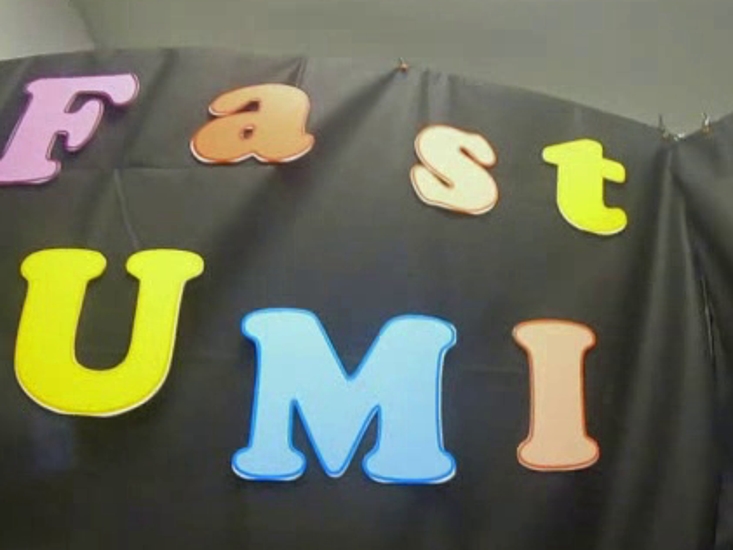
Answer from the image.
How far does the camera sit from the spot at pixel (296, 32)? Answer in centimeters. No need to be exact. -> 139 cm
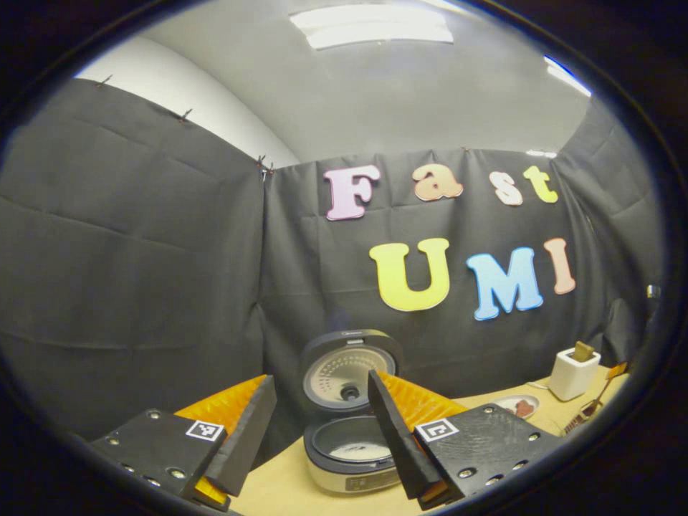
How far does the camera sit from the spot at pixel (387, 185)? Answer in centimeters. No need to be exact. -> 114 cm
